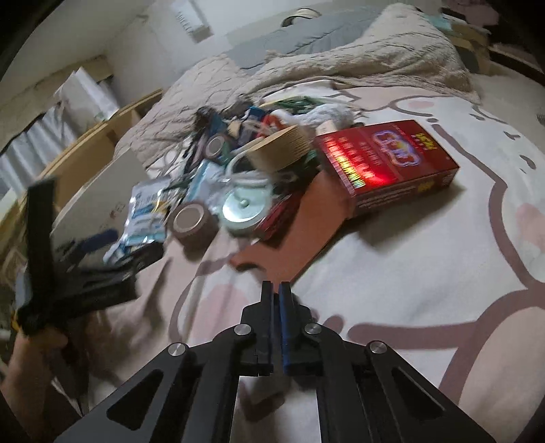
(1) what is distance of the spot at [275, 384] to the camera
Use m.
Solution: Maybe 0.079 meters.
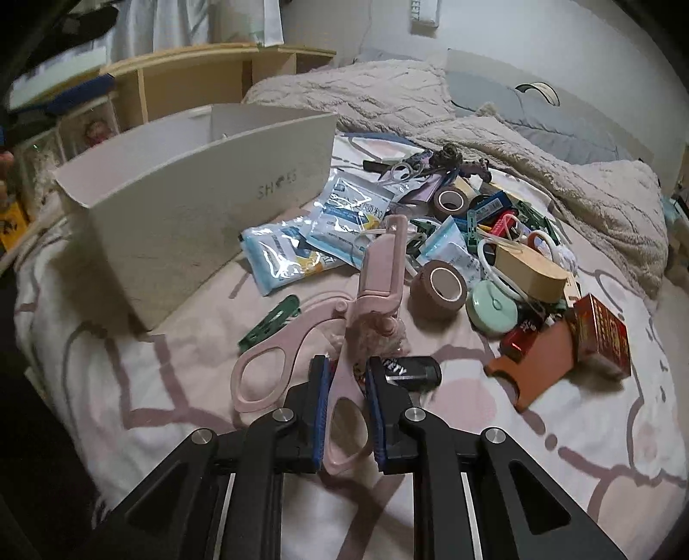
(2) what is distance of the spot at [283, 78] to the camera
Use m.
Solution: Maybe 0.583 meters.
